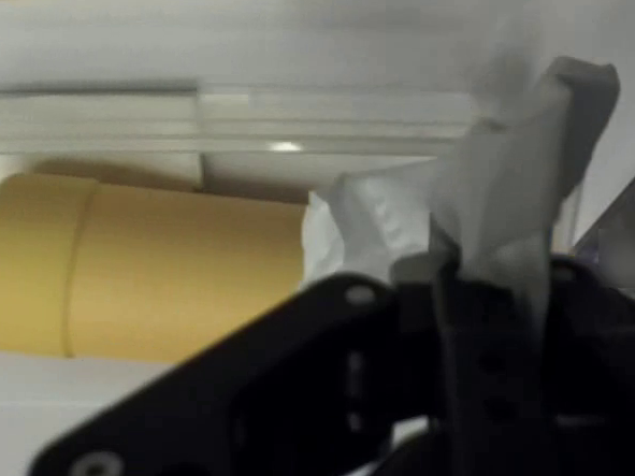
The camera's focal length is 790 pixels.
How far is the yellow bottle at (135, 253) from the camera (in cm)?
40.0
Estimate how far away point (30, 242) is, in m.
0.380
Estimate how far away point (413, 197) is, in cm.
17.7
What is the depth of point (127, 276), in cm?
38.1
